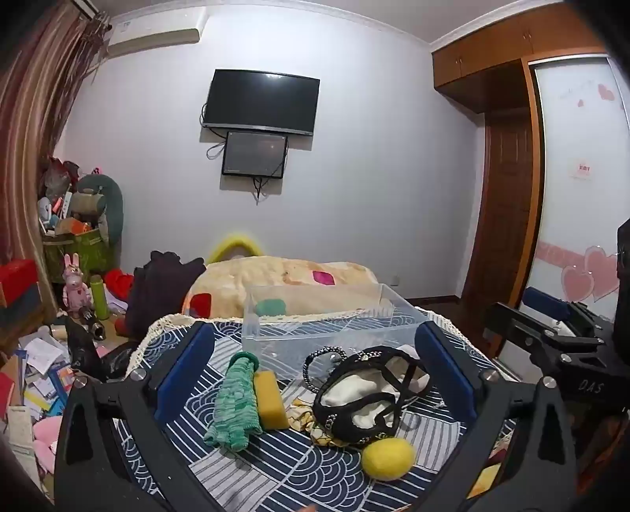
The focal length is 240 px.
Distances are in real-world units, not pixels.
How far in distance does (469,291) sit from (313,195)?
1.80 meters

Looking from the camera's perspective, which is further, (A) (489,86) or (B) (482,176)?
(B) (482,176)

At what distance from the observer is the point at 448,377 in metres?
0.08

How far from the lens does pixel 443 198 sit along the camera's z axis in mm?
1911

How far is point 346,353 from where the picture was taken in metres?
0.28

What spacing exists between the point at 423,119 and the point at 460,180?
0.68 metres

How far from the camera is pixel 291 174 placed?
155.2 cm

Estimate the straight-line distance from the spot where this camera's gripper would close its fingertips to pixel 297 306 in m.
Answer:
0.30

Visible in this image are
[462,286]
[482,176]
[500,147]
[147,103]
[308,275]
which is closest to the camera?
[308,275]

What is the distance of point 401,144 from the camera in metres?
1.68

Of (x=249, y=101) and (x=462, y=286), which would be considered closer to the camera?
(x=249, y=101)

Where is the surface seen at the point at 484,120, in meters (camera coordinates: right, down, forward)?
(1.754, -1.397, 1.772)

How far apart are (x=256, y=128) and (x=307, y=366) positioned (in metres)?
1.47

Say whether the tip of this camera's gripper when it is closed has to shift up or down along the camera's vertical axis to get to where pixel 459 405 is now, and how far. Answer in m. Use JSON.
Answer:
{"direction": "down", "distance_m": 0.022}

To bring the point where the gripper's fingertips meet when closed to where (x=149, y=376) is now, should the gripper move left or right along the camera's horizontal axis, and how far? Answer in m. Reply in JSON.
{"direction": "left", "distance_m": 0.058}

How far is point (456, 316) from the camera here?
1.96 metres

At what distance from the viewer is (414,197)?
1829 millimetres

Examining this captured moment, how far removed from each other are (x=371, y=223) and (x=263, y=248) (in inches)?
32.28

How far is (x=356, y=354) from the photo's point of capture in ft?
0.83

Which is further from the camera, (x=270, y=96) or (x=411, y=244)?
(x=411, y=244)

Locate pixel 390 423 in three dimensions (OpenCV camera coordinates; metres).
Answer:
(0.081, 0.184, 0.208)

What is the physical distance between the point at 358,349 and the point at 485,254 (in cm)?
223.6

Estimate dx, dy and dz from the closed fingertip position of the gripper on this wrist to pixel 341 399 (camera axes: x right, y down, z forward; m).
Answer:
(0.026, 0.110, 0.079)

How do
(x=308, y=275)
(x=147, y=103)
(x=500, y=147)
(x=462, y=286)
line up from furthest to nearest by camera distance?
(x=462, y=286), (x=500, y=147), (x=147, y=103), (x=308, y=275)

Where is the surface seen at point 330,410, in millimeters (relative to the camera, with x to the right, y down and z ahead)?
(14, 149, 197)

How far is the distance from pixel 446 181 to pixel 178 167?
2.15 metres

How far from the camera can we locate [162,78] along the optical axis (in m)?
1.11
